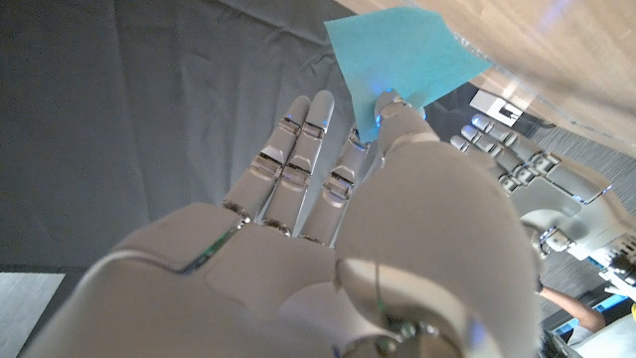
Question: I'm trying to tell which is farther from the camera, pixel (61, 239) or the wooden table at (556, 41).
Answer: pixel (61, 239)

Question: Which one is closer up, pixel (267, 90) or pixel (521, 20)?
Answer: pixel (521, 20)

Question: What is the distance between the camera and pixel (279, 50) (millimeters)?
Answer: 456

Question: How much more distant than pixel (562, 44) is pixel (450, 93) (millimeters)?
Answer: 479

Question: Pixel (267, 90) is how far from the wooden table at (556, 41) (millimeters)?
Answer: 455

